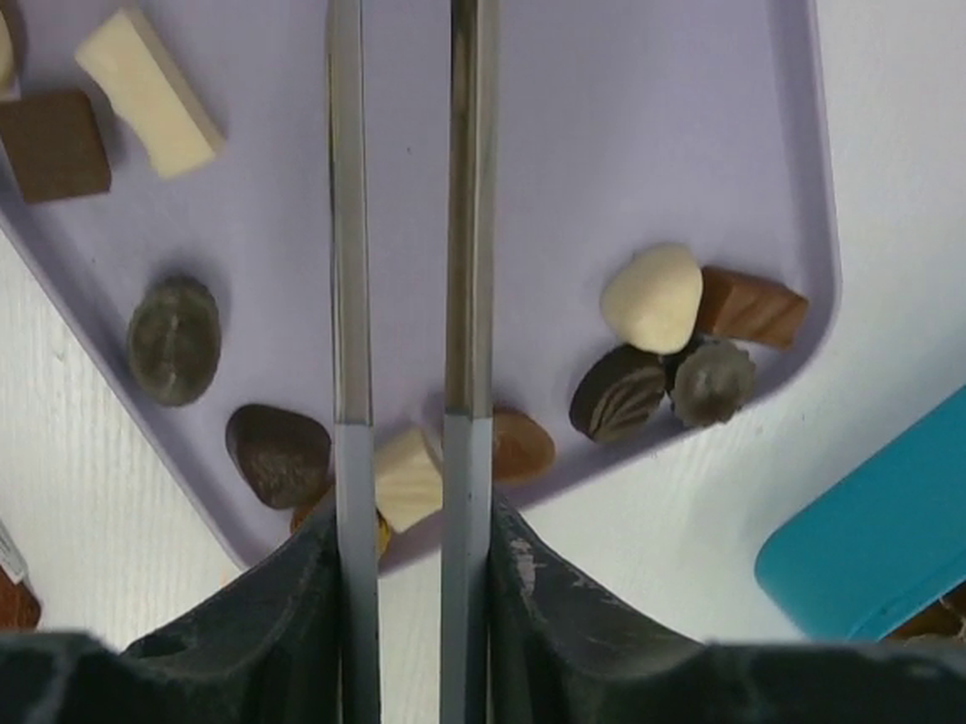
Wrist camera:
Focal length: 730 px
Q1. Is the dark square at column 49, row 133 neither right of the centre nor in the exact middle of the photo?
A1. yes

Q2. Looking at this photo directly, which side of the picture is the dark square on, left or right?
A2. left

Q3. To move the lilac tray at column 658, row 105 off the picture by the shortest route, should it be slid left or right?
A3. right

